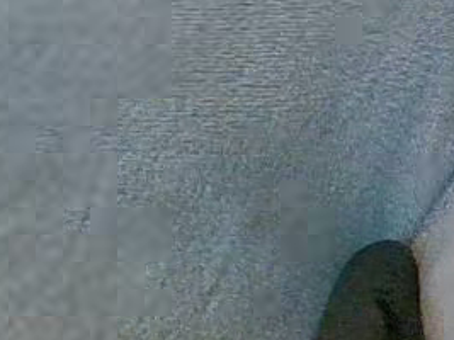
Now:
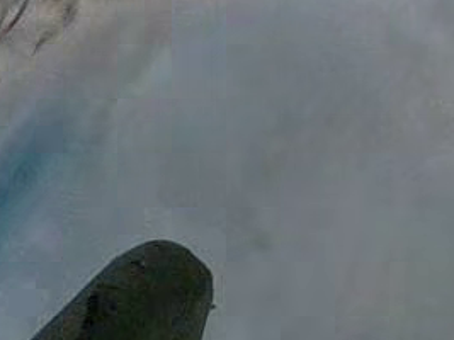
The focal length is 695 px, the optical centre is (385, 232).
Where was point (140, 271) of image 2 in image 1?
on the gripper
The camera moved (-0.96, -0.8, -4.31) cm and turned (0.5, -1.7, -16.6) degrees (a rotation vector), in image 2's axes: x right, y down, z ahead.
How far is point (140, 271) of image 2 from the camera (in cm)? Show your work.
Match in image 1: it moves with the camera, so can't triangulate
Depth by eye ≈ 8.9 cm
